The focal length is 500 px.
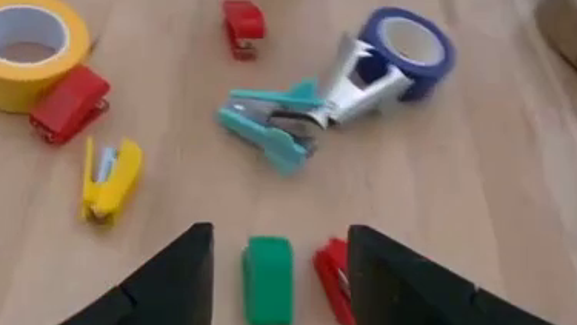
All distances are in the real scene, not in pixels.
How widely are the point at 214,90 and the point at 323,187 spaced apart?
0.082 m

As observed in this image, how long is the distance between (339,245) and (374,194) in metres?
0.053

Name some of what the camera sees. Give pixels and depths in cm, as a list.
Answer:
- green stapler (270, 281): 20.7 cm

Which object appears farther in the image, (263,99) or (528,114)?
(528,114)

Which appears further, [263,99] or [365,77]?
[365,77]

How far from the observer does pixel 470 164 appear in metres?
0.314

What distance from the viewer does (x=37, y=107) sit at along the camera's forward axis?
221 millimetres

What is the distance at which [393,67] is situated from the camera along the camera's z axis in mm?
305

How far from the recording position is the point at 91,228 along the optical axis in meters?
0.211

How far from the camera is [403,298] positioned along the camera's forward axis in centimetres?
8.1

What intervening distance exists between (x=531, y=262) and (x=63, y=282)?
240 millimetres

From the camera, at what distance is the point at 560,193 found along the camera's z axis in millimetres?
327

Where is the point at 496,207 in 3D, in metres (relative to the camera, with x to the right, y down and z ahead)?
(0.118, 0.026, 0.301)

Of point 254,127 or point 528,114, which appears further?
point 528,114

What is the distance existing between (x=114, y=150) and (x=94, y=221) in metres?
0.040

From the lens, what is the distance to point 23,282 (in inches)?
7.44

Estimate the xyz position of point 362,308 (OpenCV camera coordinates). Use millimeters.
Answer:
(14, 28, 98)

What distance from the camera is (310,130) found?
0.284m
